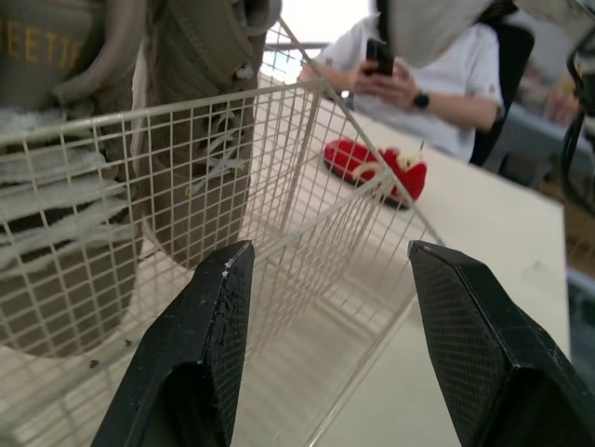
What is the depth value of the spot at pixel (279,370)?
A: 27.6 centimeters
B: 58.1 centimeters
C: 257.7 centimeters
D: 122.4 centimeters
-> A
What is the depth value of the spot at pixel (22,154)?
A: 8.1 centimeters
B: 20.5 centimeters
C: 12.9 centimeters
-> C
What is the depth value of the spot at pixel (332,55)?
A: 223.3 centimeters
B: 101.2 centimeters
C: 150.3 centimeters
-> B
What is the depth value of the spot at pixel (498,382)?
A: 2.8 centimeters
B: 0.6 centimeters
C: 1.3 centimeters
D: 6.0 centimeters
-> D
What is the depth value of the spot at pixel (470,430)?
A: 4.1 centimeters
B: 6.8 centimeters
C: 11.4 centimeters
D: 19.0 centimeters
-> B
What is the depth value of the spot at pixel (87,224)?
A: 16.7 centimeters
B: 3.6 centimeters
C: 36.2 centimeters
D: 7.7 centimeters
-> A
